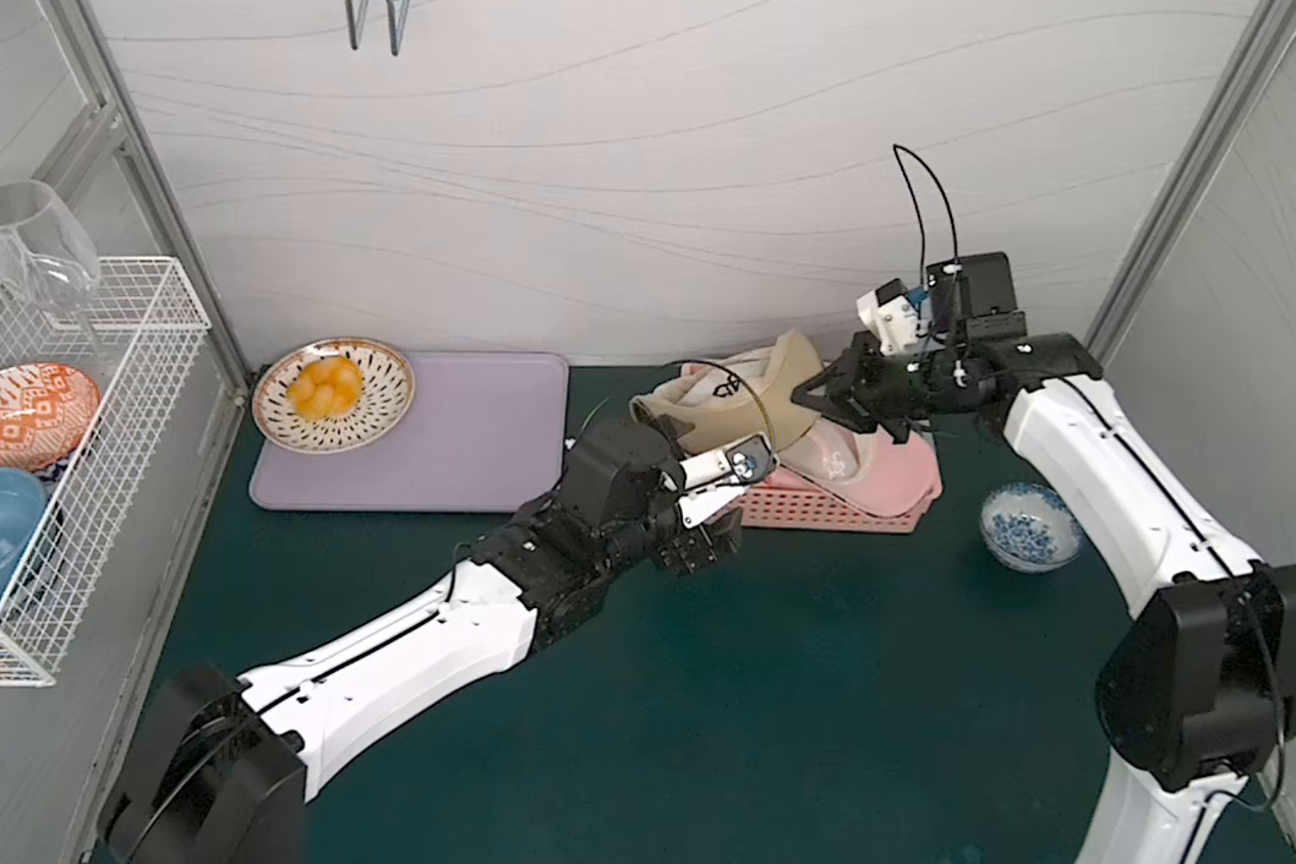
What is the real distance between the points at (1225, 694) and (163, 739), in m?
0.59
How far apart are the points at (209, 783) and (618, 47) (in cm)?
78.3
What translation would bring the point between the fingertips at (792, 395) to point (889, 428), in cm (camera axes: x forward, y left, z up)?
-6.7, -7.6, -3.4
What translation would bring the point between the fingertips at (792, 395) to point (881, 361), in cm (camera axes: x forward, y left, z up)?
-9.3, -6.1, 2.4
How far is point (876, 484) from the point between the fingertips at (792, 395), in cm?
19.8
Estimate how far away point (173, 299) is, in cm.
77.3
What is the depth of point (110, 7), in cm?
89.2
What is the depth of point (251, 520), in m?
1.08
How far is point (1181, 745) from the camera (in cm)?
51.4
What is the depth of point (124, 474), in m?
0.69
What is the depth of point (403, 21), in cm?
78.1
